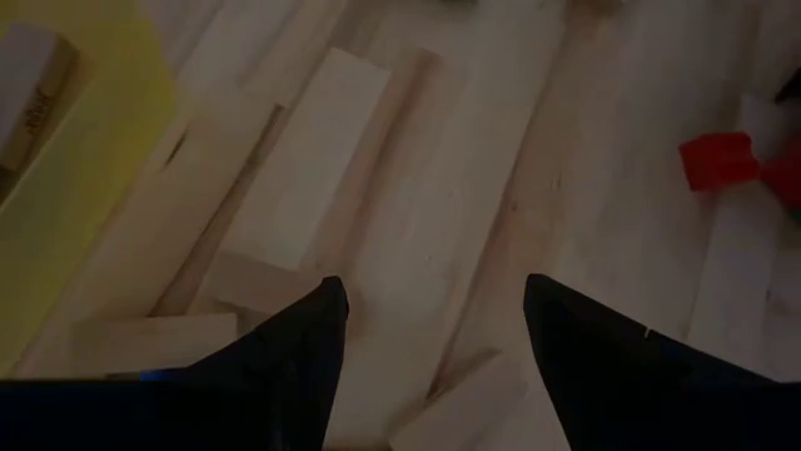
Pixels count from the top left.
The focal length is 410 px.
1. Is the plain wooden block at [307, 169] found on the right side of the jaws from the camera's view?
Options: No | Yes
No
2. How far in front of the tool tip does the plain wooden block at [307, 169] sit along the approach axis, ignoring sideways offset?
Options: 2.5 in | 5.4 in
5.4 in
